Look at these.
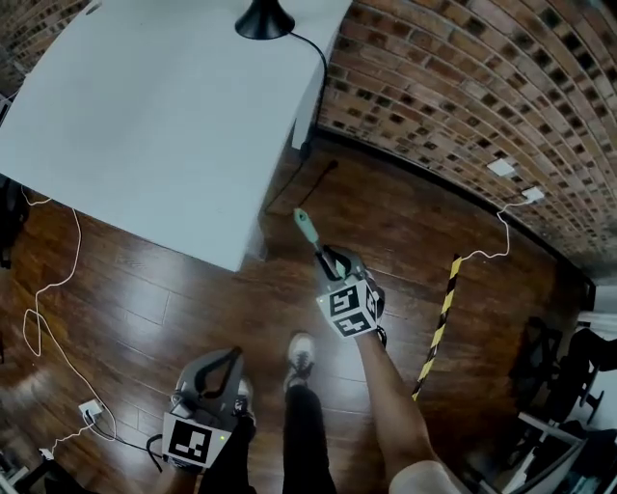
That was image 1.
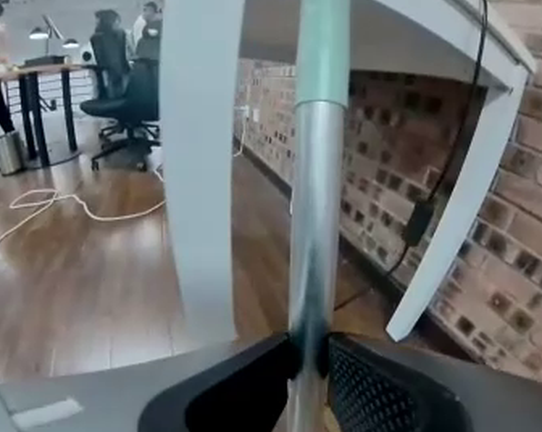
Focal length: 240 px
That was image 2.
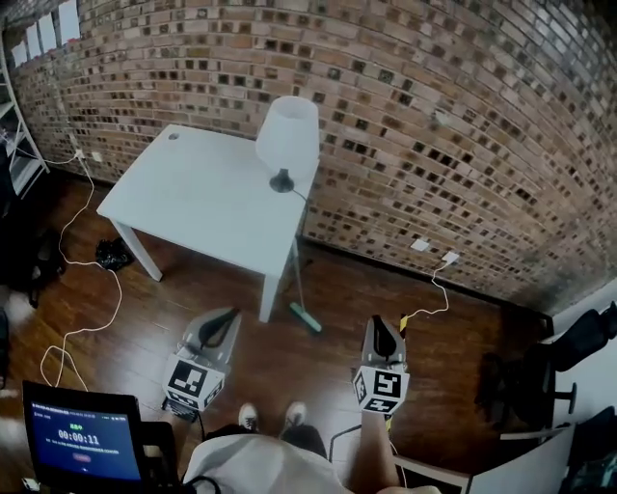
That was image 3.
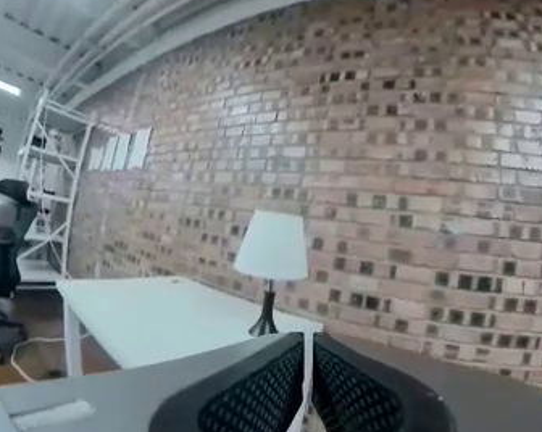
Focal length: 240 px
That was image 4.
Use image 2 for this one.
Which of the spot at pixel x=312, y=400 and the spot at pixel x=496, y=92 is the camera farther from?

The spot at pixel x=496, y=92

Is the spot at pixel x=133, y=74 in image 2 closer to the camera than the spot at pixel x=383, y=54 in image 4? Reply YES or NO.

NO

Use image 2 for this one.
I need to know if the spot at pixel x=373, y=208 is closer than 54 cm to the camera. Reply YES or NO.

NO

